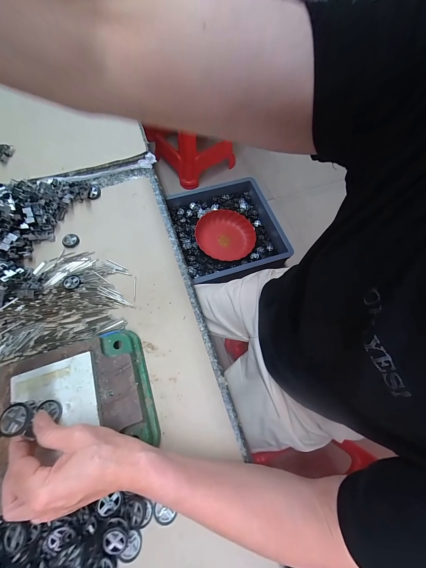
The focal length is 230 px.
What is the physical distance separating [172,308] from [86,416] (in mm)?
174

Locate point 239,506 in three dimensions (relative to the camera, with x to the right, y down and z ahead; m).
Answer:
(0.026, 0.214, 0.223)

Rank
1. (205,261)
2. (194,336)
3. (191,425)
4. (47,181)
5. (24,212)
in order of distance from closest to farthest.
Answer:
1. (191,425)
2. (194,336)
3. (24,212)
4. (47,181)
5. (205,261)

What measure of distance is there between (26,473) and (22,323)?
0.222m

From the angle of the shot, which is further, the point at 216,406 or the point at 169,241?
the point at 169,241

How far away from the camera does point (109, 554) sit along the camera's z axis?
247 millimetres

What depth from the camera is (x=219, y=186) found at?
97.2 centimetres

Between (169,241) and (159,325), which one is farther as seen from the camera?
(169,241)

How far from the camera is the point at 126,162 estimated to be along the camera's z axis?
0.484m

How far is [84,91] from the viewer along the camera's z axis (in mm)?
138

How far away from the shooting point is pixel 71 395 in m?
0.273

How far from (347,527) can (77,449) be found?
266 millimetres

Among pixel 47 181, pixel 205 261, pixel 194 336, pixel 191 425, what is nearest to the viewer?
pixel 191 425

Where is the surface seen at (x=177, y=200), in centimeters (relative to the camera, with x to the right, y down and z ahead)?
(-14.6, -34.5, 95.5)

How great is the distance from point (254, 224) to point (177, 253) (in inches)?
25.41

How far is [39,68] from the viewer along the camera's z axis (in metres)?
0.120

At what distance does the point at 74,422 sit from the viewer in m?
0.261

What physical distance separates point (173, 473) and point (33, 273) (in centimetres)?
36.8

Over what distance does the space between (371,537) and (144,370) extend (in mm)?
284

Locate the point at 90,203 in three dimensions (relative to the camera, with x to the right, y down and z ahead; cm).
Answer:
(-24.2, -15.9, 46.0)

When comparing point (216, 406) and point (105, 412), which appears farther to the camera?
point (216, 406)

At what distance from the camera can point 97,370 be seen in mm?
296

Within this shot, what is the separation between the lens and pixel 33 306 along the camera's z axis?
0.363m
